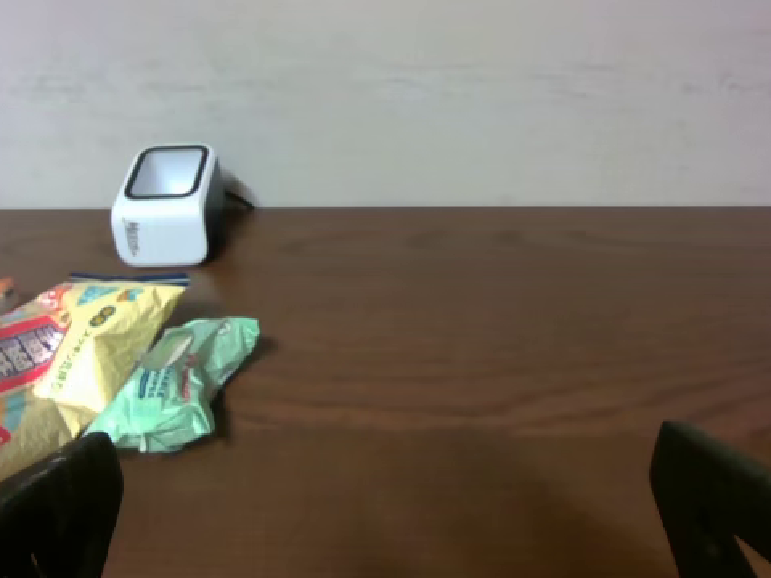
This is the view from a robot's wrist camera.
Along its longest axis, the mint-green packet near (x=180, y=386) measures 10.8 centimetres.
As the crow flies, the mint-green packet near (x=180, y=386) to the large yellow-orange bag near (x=13, y=378) is 11.5 centimetres.
The white barcode scanner near (x=167, y=204) appears at a camera distance of 48.2 centimetres.
